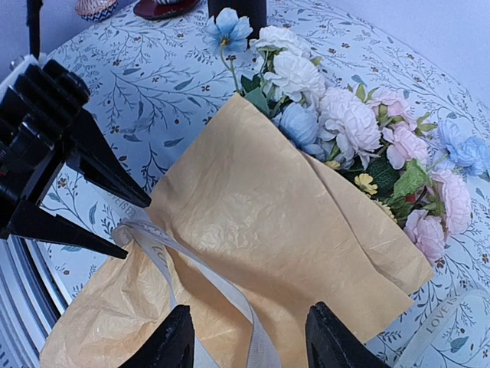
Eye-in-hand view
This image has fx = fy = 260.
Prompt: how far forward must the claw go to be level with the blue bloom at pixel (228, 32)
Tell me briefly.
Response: 27.5 cm ahead.

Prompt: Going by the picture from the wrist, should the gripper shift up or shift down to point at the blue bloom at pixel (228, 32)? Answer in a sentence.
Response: Head up to aim at the blue bloom at pixel (228, 32).

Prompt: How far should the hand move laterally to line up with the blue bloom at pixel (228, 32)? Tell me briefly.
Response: 2.2 cm left, roughly.

